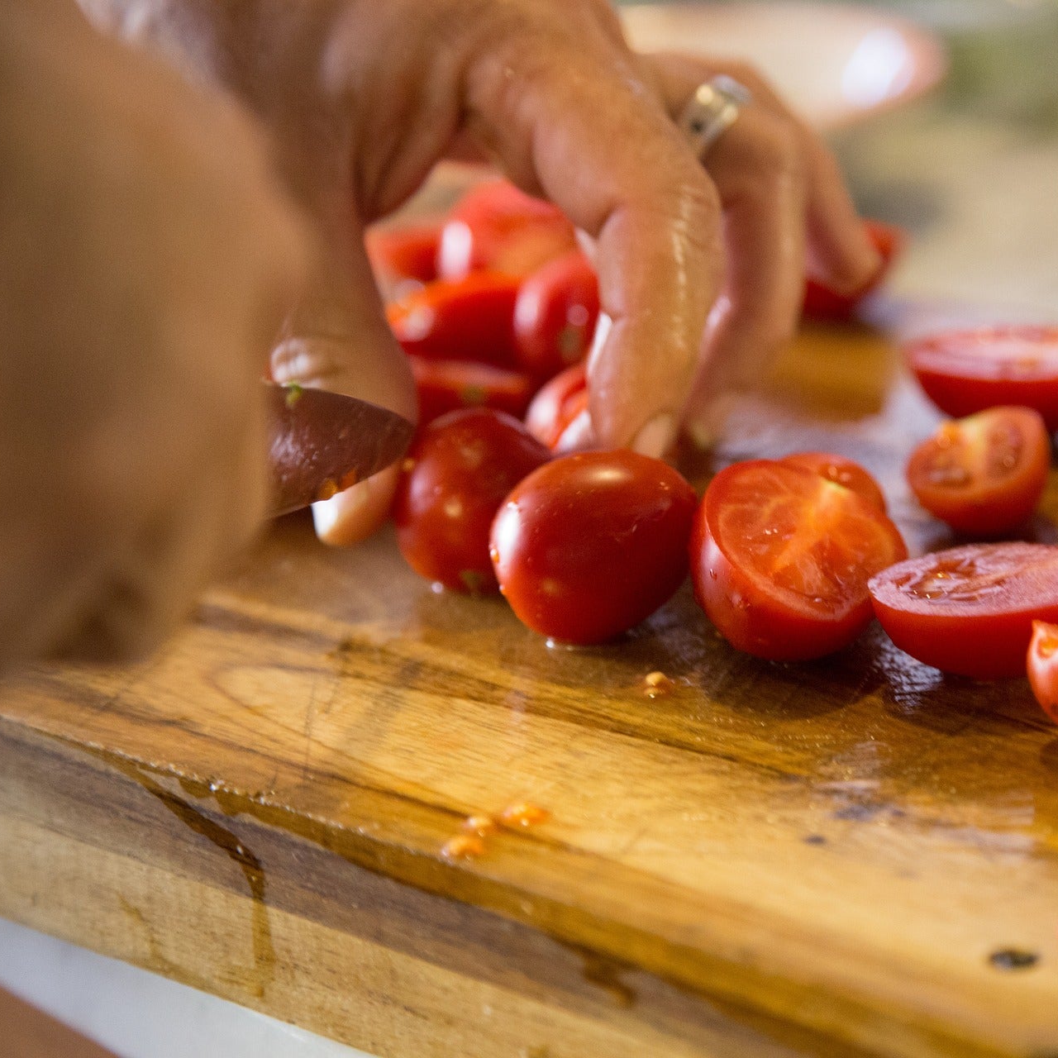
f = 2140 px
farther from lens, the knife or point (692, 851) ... knife
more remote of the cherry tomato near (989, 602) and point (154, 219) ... cherry tomato near (989, 602)
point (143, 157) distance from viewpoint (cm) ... 22.5
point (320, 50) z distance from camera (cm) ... 34.9
